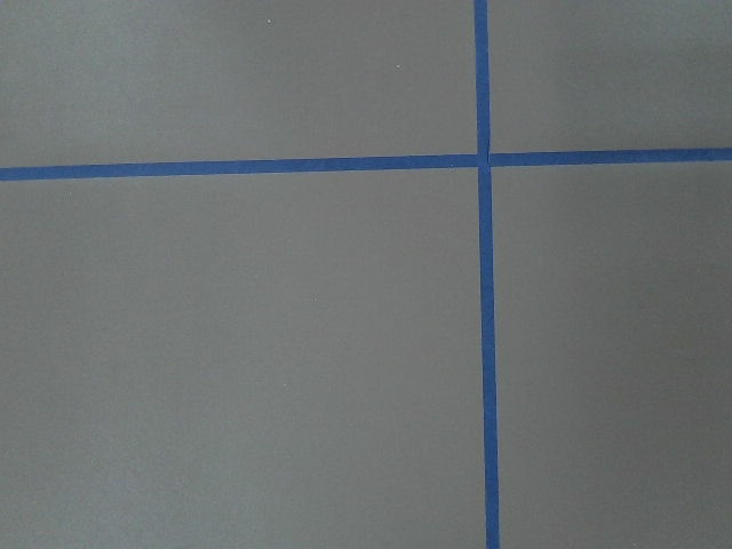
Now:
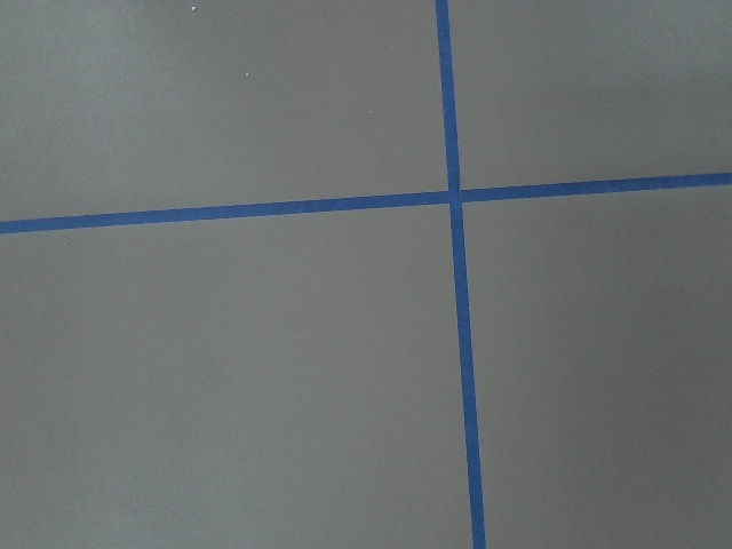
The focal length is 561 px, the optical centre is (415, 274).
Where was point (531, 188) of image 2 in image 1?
[564, 154]
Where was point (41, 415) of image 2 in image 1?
[41, 373]
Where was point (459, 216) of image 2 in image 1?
[487, 181]
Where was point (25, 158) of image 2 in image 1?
[30, 101]
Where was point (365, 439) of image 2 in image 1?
[380, 411]
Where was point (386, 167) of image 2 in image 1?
[412, 126]
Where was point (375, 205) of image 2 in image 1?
[400, 166]
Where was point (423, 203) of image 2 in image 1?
[450, 165]
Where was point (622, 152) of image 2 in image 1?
[661, 121]
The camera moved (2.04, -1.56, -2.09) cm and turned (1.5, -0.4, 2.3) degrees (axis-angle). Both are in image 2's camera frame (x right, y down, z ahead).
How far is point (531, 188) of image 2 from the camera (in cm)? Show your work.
Match in image 1: (564, 154)
Lens distortion: small
Corrected for the turn = (564, 154) rotated by (-1.5, 0.4, -2.3) degrees = (563, 163)
Shift in x = 563 - 531 = 32 px
Pixels from centre = 563 - 415 = 148 px
Depth = (focal length · move right - pixels from centre · move ahead) / shift = (561 · 2.04 - 148 · (-2.09)) / 32 = (1144.44 - (-309.32)) / 32 = 1453.76 / 32 = 45.4 cm
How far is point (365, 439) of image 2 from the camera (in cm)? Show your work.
Match in image 1: (380, 411)
Lens distortion: small
Corrected for the turn = (380, 411) rotated by (-1.5, 0.4, -2.3) degrees = (390, 428)
Shift in x = 390 - 365 = 25 px
Pixels from centre = 390 - 415 = -25 px
Depth = (focal length · move right - pixels from centre · move ahead) / shift = (561 · 2.04 - (-25) · (-2.09)) / 25 = (1144.44 - 52.25) / 25 = 1092.19 / 25 = 43.7 cm
